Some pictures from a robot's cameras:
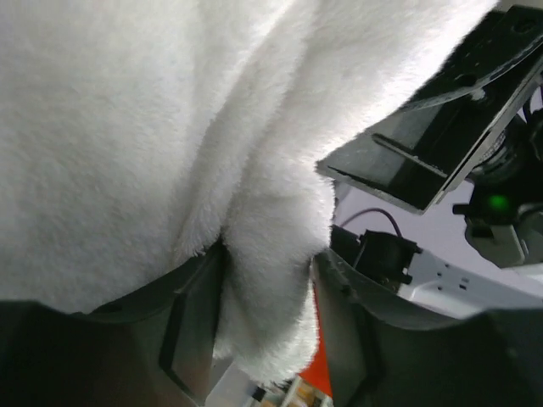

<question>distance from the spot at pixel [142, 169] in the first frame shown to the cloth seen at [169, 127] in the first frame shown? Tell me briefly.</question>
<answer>Roughly 1.6 centimetres in a straight line.</answer>
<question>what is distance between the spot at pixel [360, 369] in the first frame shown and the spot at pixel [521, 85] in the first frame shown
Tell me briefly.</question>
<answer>About 15.3 centimetres.</answer>
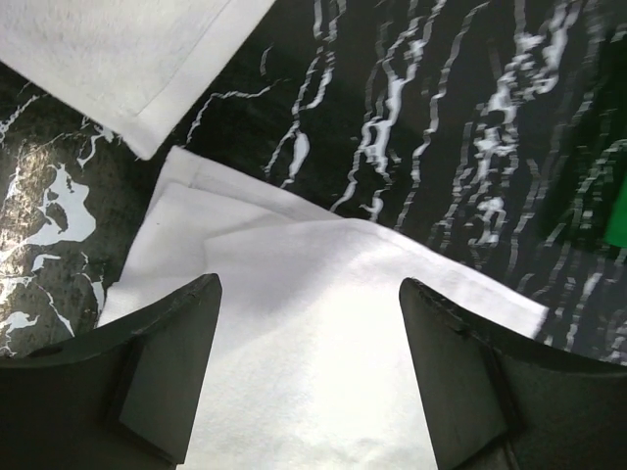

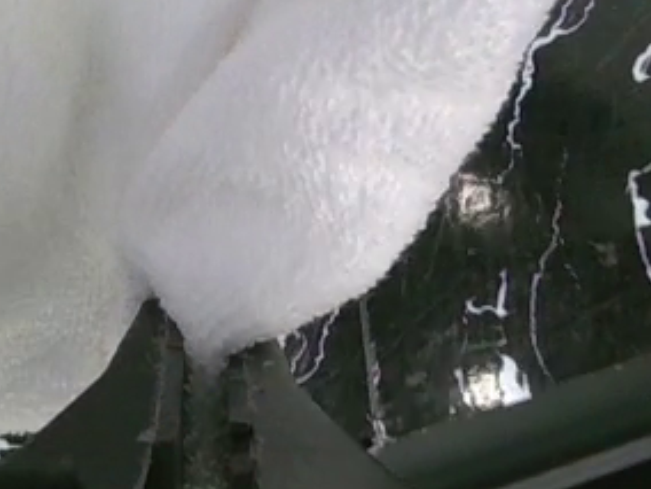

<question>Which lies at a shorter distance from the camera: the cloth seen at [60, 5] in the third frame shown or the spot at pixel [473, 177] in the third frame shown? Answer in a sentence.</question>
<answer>The cloth seen at [60, 5] in the third frame shown is the nearer one.</answer>
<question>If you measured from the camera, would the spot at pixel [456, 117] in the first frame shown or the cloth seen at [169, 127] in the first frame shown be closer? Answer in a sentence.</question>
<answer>It looks like the cloth seen at [169, 127] in the first frame shown is nearer.</answer>
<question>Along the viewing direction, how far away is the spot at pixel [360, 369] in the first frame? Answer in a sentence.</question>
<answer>That's 7.5 centimetres.</answer>
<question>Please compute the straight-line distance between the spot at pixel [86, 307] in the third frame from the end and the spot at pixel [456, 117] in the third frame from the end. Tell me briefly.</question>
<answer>approx 18.2 centimetres</answer>
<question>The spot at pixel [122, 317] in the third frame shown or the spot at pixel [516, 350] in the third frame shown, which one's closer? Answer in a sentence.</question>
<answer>It's the spot at pixel [122, 317] in the third frame shown.</answer>
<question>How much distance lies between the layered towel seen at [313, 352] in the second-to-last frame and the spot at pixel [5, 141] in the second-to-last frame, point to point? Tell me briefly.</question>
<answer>Looks like 21.1 centimetres.</answer>
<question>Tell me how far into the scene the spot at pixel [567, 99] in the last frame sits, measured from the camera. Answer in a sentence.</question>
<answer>It's roughly 18.6 centimetres from the lens.</answer>
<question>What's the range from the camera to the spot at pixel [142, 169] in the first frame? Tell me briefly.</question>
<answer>10.4 centimetres, roughly.</answer>
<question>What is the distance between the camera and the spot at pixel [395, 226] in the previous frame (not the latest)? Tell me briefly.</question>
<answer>About 28.1 centimetres.</answer>
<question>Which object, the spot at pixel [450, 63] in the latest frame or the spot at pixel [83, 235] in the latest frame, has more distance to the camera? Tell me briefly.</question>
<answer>Farther: the spot at pixel [83, 235] in the latest frame</answer>
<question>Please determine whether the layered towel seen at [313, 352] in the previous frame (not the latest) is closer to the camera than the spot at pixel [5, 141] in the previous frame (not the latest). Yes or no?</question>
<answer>no</answer>
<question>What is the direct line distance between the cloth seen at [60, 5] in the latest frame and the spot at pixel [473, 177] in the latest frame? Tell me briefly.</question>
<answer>Roughly 9.1 centimetres in a straight line.</answer>
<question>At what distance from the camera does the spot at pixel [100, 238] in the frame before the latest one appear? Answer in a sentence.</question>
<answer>It's roughly 20.1 centimetres from the lens.</answer>
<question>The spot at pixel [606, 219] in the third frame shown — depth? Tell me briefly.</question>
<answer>Roughly 20.1 centimetres from the viewpoint.</answer>
